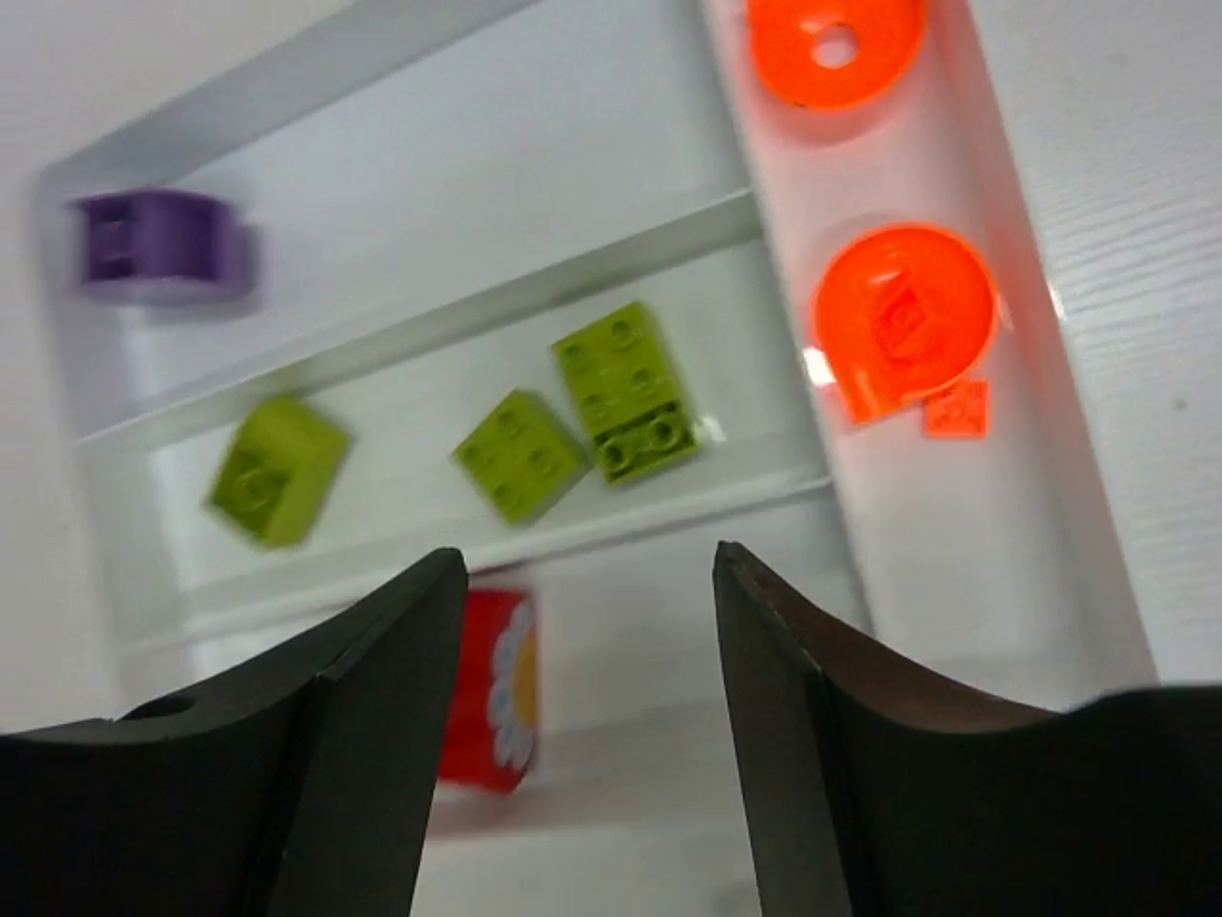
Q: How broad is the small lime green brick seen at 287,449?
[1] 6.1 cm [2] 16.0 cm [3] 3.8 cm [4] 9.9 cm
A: 3
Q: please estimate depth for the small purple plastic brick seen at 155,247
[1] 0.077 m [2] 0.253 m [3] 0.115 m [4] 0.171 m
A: 2
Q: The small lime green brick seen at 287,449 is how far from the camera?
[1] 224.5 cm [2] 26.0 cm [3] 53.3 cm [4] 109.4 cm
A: 2
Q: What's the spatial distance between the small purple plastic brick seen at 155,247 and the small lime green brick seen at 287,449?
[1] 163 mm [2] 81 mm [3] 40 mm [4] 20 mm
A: 2
